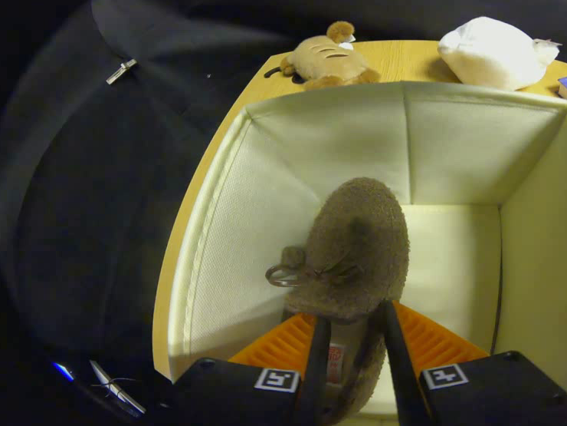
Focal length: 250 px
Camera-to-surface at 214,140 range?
approx. 0.42 meters

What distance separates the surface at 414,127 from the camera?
approx. 0.12 meters

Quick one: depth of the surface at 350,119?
approx. 0.13 meters

